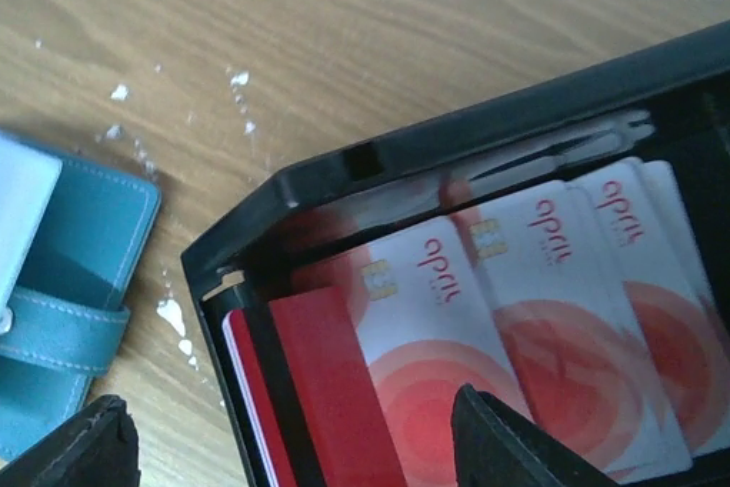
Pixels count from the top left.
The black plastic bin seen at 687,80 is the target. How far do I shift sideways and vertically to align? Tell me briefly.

7.4 centimeters right and 5.1 centimeters up should do it.

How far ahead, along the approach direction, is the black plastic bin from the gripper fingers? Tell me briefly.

3.5 centimeters.

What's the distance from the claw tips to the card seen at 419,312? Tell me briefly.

Roughly 8.2 centimeters.

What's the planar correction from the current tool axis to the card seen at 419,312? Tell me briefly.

Move 3.8 centimeters right and 2.4 centimeters down.

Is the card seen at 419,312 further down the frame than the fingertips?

No.

